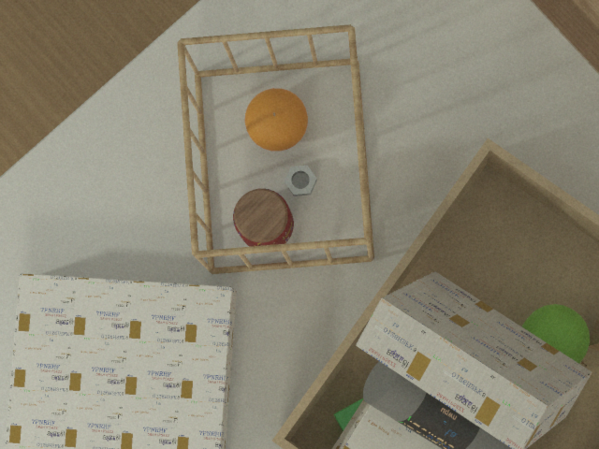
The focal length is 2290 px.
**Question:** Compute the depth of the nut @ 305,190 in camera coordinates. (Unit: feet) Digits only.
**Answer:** 8.5

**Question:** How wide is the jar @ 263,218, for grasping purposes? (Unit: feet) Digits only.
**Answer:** 0.2

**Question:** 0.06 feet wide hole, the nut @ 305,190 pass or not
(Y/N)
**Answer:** N

